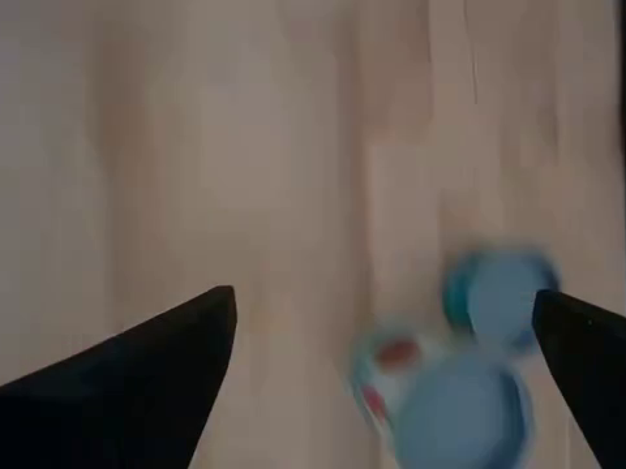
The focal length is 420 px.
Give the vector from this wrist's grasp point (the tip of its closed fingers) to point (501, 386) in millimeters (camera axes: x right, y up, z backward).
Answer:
(65, -50, -78)

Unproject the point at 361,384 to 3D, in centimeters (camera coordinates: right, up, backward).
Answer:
(2.7, -8.2, -22.7)

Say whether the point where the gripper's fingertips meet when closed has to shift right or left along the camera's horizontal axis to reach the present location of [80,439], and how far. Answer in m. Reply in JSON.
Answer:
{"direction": "left", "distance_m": 0.051}

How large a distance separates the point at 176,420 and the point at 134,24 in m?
0.22

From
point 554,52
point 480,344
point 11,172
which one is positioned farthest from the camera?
point 554,52

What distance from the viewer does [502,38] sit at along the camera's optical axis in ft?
0.90

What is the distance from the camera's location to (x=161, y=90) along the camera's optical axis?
0.766 feet

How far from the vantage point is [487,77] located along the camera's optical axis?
0.27 meters

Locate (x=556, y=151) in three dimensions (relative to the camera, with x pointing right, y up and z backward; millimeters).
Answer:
(171, 58, -280)

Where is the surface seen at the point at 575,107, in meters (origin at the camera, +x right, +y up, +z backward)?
(0.188, 0.091, -0.283)

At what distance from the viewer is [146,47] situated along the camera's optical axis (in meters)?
0.23

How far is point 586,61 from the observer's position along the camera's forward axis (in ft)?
0.94

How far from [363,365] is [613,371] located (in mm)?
172

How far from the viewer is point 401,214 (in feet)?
0.85

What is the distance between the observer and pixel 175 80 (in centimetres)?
23.5

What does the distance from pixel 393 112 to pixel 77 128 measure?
0.567 feet

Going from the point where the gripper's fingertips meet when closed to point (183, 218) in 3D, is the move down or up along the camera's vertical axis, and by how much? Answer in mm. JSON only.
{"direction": "up", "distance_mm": 29}

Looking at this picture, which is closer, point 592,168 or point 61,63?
point 61,63

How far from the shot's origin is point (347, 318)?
252mm

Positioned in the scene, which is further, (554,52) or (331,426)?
(554,52)

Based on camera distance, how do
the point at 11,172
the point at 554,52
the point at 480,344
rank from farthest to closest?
1. the point at 554,52
2. the point at 480,344
3. the point at 11,172

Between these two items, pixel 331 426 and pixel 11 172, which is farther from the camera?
pixel 331 426

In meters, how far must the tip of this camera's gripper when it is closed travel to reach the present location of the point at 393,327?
0.16

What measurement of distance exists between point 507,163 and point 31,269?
0.28m

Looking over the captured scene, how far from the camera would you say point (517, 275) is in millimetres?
245

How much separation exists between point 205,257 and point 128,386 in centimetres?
17.5

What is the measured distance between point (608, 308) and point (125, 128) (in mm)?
338
